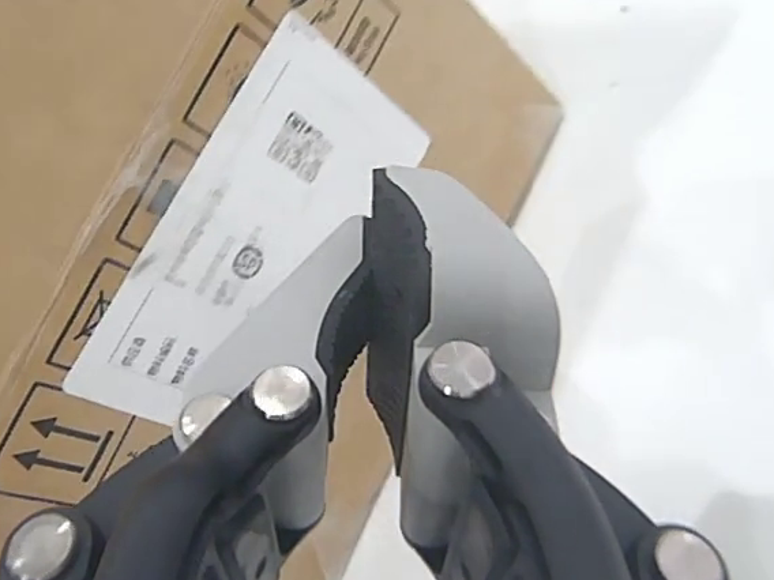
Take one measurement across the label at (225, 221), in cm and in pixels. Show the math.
Real size: about 12.8 cm
Endpoints: (67, 388), (364, 76)
Apparent size = sqrt((364 - 67)^2 + (388 - 76)^2) = 431 px
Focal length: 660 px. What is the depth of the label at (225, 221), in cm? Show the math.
Distance from the camera = focal length * real size / apparent size = 660 * 12.8 / 431 = 19.6 cm
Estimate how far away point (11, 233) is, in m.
0.166
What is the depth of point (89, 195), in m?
0.174
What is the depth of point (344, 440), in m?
0.247
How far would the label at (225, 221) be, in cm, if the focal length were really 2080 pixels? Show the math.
Distance from the camera = focal length * real size / apparent size = 2080 * 12.8 / 431 = 61.8 cm
